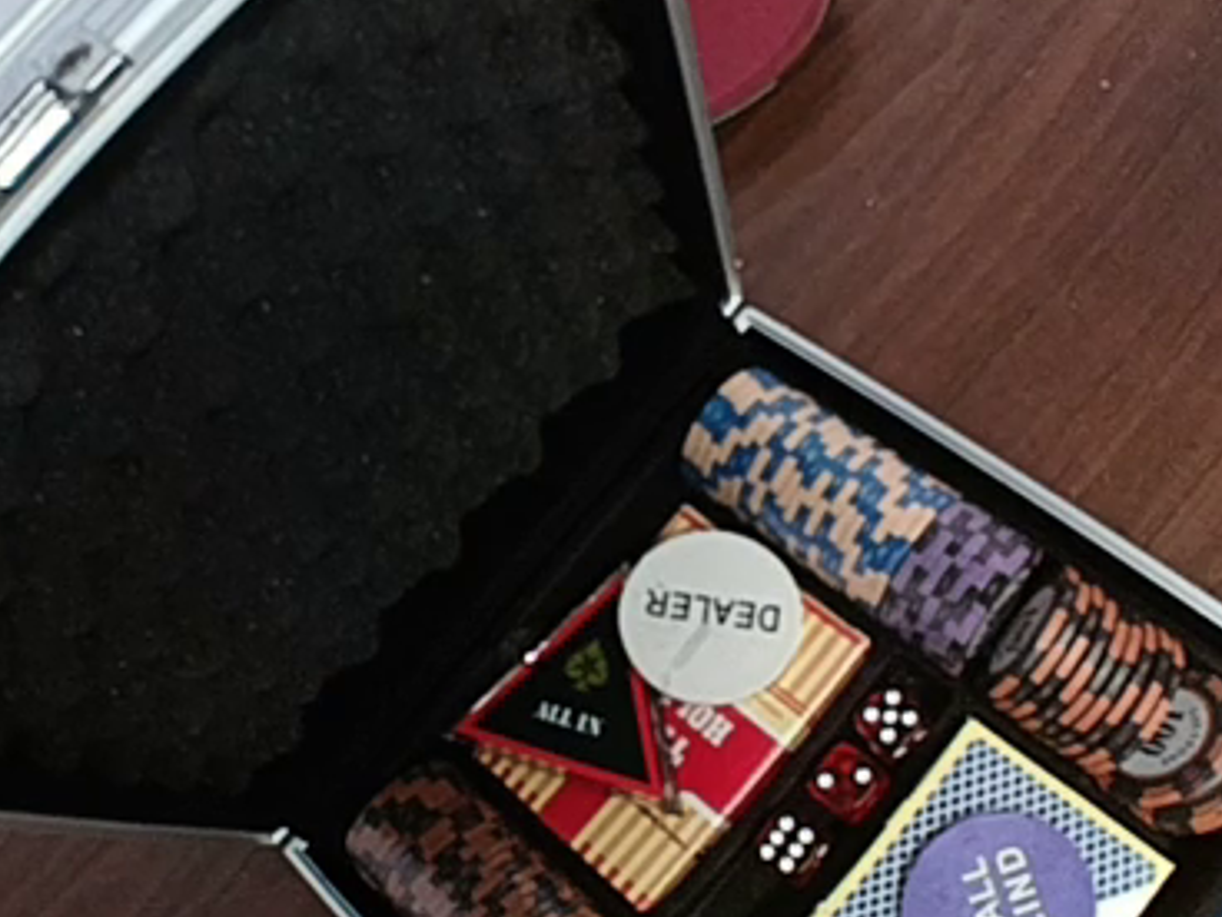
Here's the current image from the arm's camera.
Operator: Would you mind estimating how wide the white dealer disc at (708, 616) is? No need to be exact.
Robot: About 2 in across.
